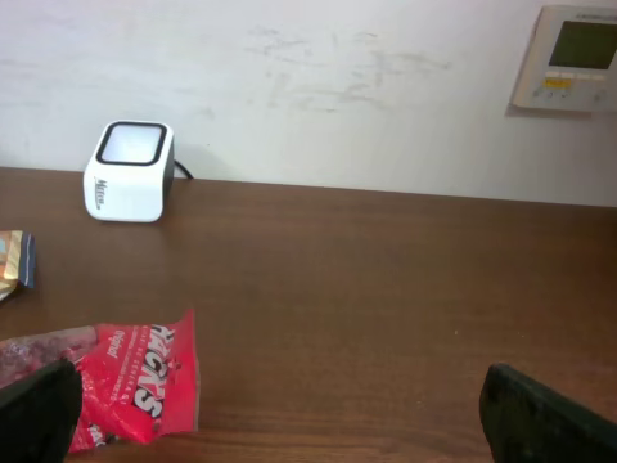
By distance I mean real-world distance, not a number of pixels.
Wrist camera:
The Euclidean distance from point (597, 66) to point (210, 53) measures 52.4cm.
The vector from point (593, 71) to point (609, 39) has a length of 4.1cm.
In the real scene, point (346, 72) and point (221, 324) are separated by 38.5cm, point to point.
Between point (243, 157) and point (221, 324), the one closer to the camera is point (221, 324).
